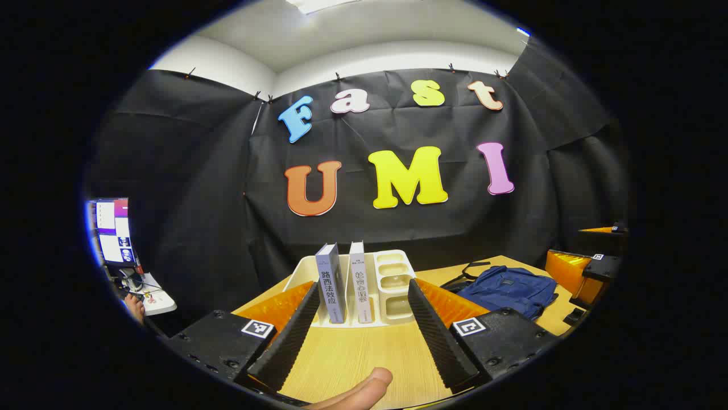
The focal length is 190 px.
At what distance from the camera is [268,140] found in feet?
2.985

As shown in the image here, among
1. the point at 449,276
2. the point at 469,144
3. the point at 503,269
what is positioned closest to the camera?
the point at 503,269

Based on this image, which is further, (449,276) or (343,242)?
(343,242)

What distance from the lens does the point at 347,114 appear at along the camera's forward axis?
2.948 ft

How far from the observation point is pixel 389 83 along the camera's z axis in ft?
2.910

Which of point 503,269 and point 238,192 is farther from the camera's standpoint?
point 238,192

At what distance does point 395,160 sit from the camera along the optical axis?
82.6 centimetres

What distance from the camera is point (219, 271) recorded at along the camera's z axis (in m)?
0.613

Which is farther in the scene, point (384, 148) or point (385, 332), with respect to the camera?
point (384, 148)

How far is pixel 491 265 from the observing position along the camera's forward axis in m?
0.623

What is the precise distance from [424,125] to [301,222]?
2.776 feet

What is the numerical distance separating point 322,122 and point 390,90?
0.479m

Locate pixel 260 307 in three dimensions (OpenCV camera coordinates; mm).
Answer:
(-67, 74, 87)

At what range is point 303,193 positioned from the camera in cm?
85.1

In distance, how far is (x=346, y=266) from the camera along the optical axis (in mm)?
561

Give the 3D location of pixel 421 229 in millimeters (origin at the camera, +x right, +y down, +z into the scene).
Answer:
(259, 108, 769)

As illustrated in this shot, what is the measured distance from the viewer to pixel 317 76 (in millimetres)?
1070

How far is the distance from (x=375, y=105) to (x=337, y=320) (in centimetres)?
112.6

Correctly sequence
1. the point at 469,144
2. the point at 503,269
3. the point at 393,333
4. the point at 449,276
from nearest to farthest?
the point at 393,333 < the point at 503,269 < the point at 449,276 < the point at 469,144

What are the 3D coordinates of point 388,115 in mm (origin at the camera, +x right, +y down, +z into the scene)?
(137, -570, 863)

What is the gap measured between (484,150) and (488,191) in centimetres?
23.9

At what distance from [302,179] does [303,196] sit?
101mm

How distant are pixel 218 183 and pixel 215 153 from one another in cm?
19.0
